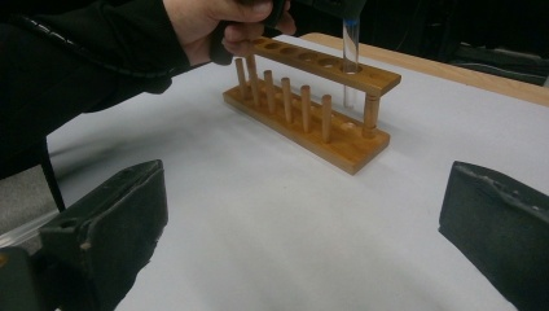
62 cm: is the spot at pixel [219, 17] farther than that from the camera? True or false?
false
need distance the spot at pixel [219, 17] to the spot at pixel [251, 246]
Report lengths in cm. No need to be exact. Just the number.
21
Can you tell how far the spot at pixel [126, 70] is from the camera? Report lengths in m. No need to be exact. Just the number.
0.28
